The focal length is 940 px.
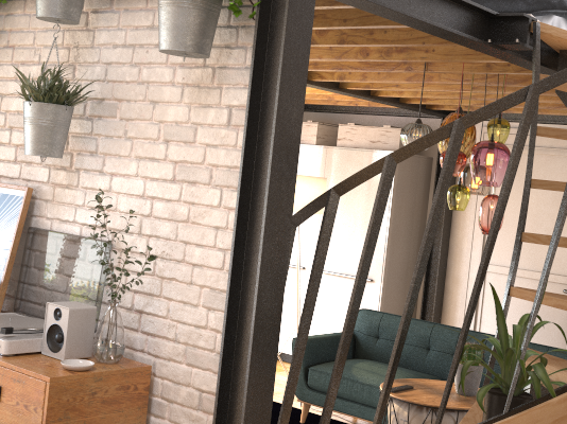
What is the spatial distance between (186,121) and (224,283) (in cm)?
62

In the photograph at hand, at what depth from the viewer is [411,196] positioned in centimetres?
809

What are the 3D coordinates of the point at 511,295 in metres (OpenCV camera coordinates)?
(0.94, 0.35, 3.85)

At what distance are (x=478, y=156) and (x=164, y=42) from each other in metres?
2.40

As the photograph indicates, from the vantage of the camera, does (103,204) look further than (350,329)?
Yes

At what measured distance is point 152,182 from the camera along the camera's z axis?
3.55 meters

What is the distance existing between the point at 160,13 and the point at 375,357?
416 centimetres

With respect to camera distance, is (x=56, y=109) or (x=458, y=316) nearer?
(x=56, y=109)

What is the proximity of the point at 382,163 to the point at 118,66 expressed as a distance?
1226 millimetres

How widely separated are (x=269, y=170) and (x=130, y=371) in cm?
92

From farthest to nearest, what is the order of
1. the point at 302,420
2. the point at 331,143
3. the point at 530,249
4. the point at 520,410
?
the point at 331,143, the point at 530,249, the point at 302,420, the point at 520,410

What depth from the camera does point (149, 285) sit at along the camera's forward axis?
3538mm

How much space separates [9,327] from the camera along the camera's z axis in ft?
11.8

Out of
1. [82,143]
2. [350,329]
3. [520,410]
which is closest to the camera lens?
[520,410]

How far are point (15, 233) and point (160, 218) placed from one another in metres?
0.78

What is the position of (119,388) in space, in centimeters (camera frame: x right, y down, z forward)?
(-57, 62, 336)

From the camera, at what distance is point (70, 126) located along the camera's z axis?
3.89 meters

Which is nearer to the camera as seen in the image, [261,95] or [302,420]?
[261,95]

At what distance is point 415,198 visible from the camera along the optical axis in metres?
8.14

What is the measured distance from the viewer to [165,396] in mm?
3454

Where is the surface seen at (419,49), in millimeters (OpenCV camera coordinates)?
(719, -860, 4904)

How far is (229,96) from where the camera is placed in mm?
3304

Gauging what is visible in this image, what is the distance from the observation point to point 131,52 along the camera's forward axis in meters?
3.67
